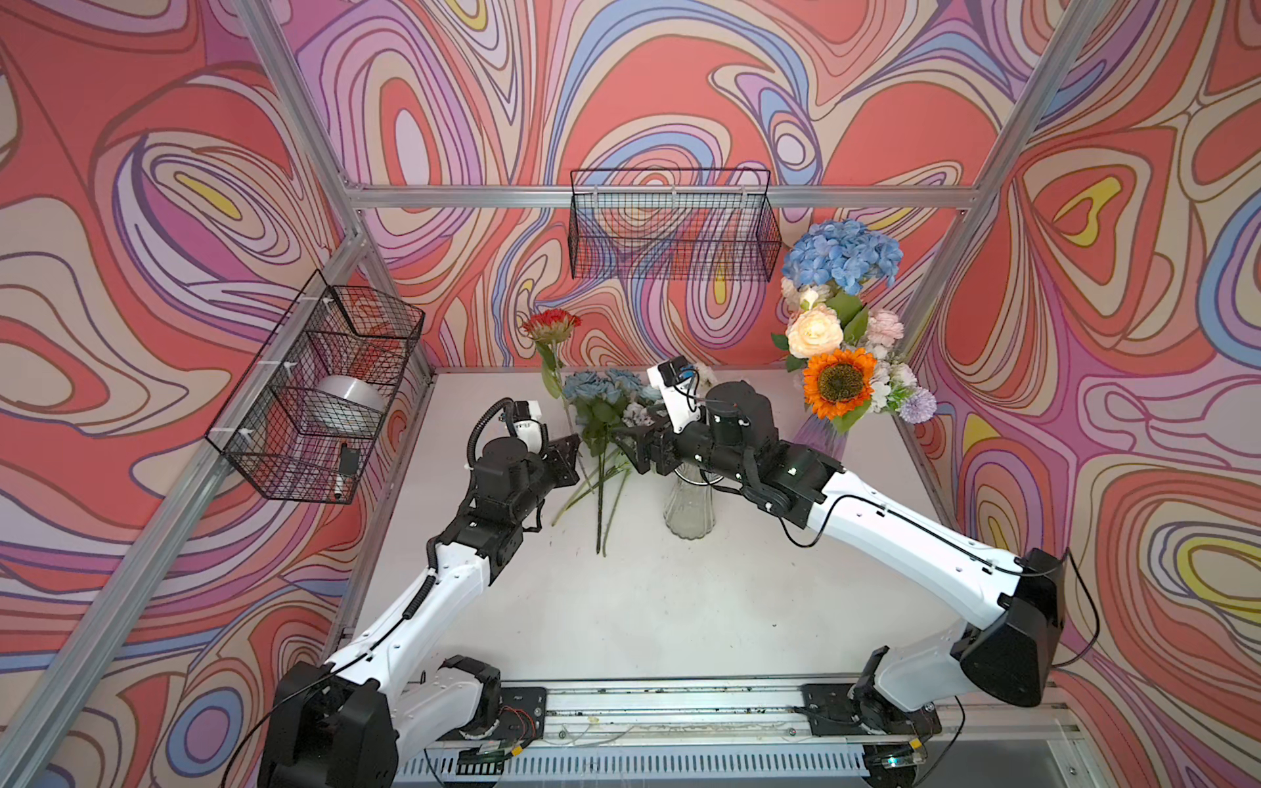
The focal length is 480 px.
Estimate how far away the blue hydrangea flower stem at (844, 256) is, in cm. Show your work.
True span ≈ 17.0 cm
Endpoints: (791, 246), (897, 265)
Span in the image = √((897 − 791)² + (265 − 246)²) = 108 px
Depth = focal length × true span / span in the image = 480 × 17.0 / 108 = 75.6 cm
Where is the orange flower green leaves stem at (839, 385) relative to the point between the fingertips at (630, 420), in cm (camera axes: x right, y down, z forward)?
29.6, -5.0, -2.7
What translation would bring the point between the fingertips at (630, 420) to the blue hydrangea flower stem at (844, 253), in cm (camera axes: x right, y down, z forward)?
33.6, -26.2, 4.5
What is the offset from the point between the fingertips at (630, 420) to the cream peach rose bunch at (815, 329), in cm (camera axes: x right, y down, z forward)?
27.9, -13.8, 1.8
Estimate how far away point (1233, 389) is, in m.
0.544
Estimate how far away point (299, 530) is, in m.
0.804
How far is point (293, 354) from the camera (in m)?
0.739
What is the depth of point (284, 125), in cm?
78.4
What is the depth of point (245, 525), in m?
0.690
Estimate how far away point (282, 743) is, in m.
0.399
